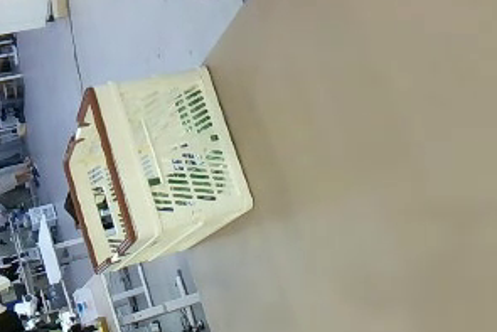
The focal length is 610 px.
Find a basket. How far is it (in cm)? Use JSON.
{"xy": [154, 172], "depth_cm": 91.0}
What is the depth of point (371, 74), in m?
0.626
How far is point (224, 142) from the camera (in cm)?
96.7
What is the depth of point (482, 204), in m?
0.533
